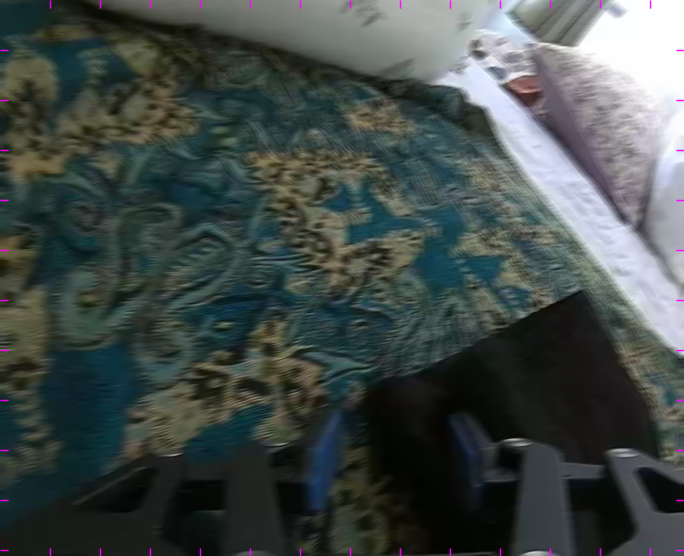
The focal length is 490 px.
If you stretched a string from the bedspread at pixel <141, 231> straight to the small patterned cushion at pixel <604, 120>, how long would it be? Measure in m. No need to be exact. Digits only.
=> 0.93
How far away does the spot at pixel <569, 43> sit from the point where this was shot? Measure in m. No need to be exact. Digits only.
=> 1.34
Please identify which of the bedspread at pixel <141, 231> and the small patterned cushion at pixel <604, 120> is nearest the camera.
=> bedspread
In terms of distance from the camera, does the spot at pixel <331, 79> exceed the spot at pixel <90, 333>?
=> Yes
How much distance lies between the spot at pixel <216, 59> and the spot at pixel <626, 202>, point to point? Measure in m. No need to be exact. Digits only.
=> 0.83
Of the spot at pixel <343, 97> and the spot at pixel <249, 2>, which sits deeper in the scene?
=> spot at pixel <343, 97>
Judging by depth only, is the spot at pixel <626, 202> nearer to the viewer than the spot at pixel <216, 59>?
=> No
